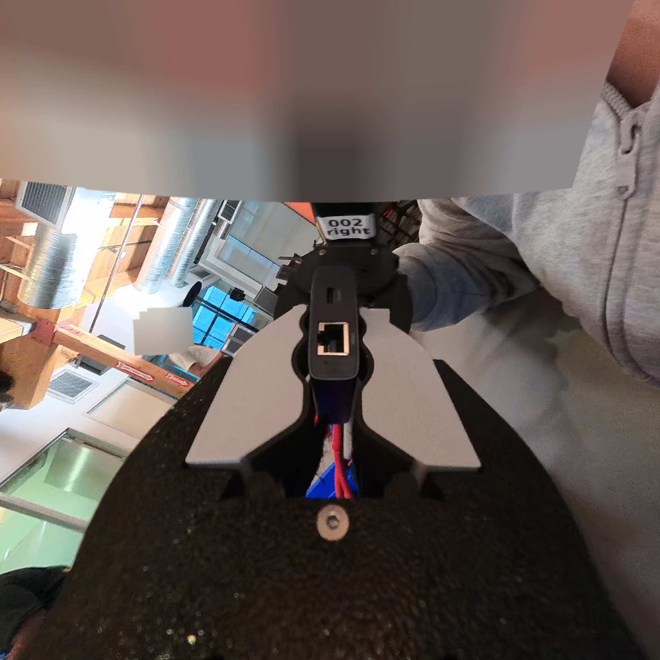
- What's the camera's distance to the dark grey adapter block located at [332, 364] (cm)? A rough figure will do.
- About 10 centimetres.
- Can you tell how far point [100, 375] is from the camera (cm)? A rough figure will do.
- About 454 centimetres.
- Camera distance of point [50, 280] (cm)? A rough figure will do.
- About 238 centimetres.
- Checking: how far is point [659, 554] from my camera right now (cm)? A rough figure will do.
- About 16 centimetres.
- distance camera point [622, 208]
Report lengths in cm. A rough figure will do.
- About 13 centimetres.
